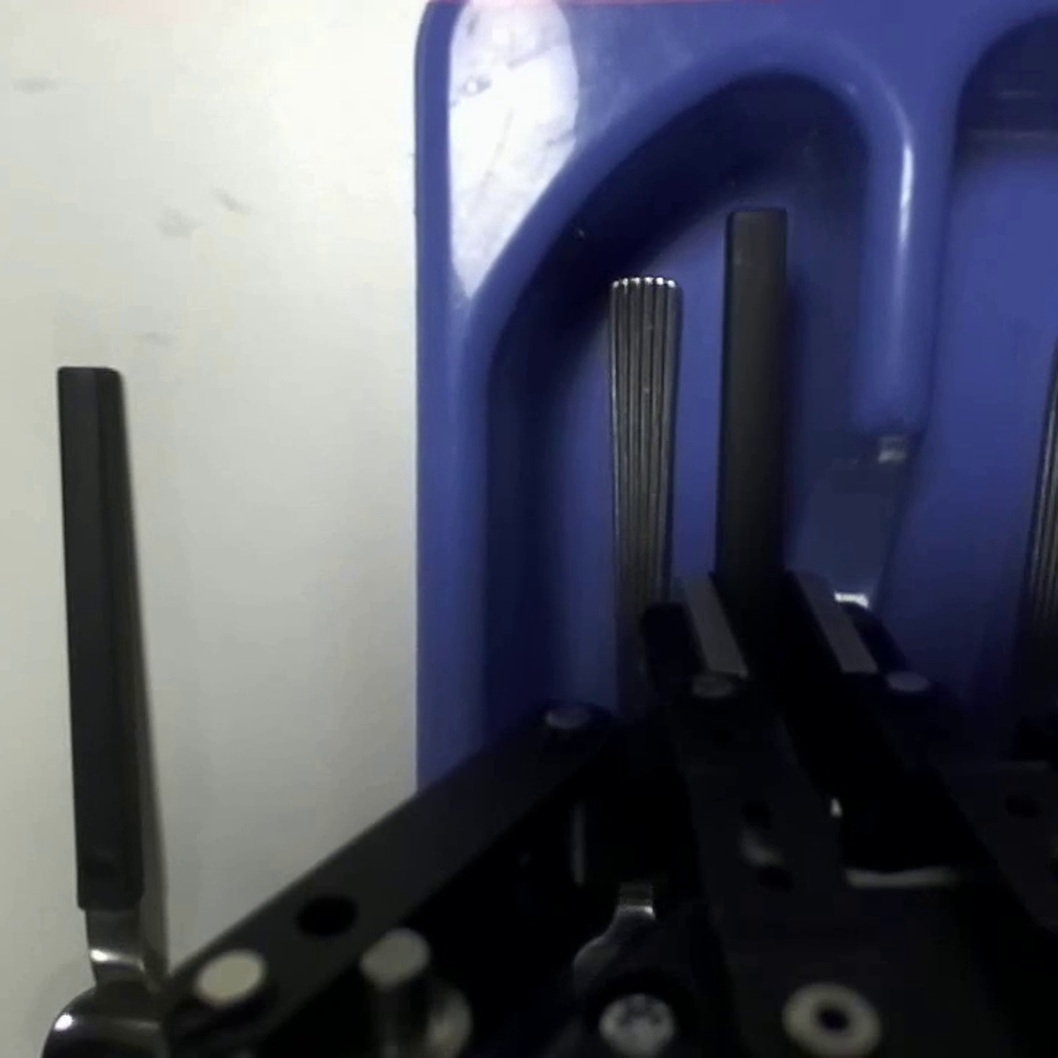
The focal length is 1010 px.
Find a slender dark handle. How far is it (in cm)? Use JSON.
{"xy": [94, 450], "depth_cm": 20.0}
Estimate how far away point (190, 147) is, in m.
0.195
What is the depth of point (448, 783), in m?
0.109
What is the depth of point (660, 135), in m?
0.151
